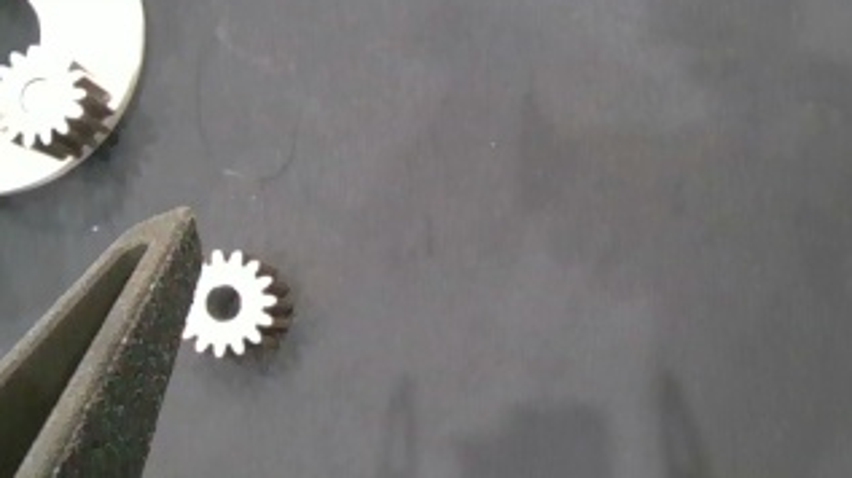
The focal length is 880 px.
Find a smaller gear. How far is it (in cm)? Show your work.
Location: (240, 312)
Edge pixels: (229, 353), (256, 261)
Span in pixels = sqrt((256 - 229)^2 + (353 - 261)^2) = 96 px
Physical span ≈ 3.8 cm
Depth = focal length * physical span / span in pixels = 880 * 3.8 / 96 = 34.8 cm
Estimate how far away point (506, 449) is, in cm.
35.1
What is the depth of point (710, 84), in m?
0.361
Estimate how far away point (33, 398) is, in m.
0.091
